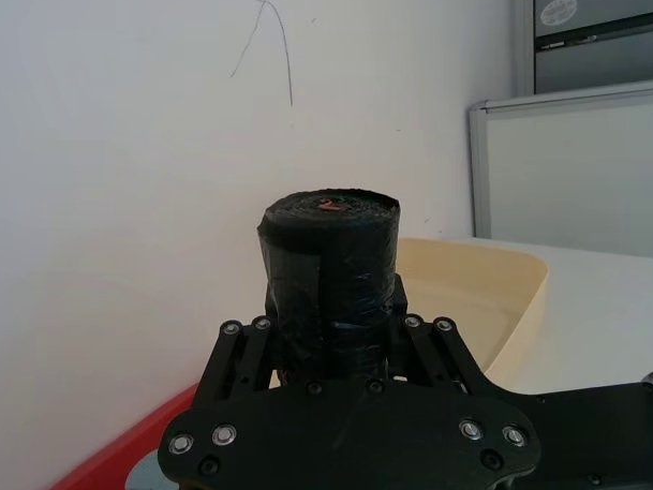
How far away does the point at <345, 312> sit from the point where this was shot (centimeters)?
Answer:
14.1 centimeters
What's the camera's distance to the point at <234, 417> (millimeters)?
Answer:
108 millimeters
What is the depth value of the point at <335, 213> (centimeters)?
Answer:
13.9 centimeters
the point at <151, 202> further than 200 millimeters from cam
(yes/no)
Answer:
Yes
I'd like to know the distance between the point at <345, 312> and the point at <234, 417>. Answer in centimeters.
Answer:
5.0 centimeters
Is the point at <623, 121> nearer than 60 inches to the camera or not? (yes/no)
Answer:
Yes
